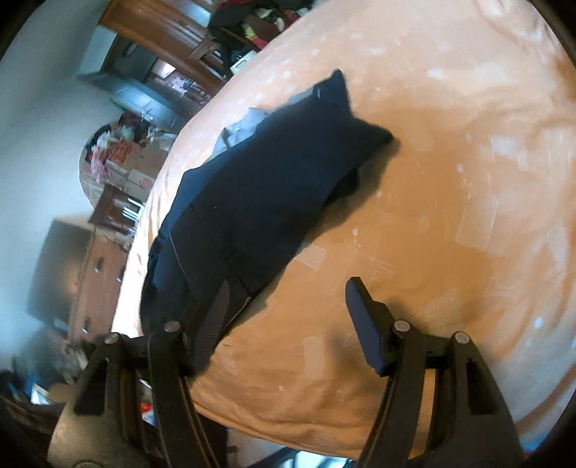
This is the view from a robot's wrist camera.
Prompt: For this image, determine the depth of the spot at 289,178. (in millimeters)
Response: About 232 mm.

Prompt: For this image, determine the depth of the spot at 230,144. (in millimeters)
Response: About 465 mm.

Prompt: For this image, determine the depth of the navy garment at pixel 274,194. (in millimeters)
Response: About 238 mm.

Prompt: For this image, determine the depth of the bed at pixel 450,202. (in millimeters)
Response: About 130 mm.

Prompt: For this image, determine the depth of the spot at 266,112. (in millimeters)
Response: About 413 mm.

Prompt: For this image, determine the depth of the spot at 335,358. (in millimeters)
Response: About 149 mm.

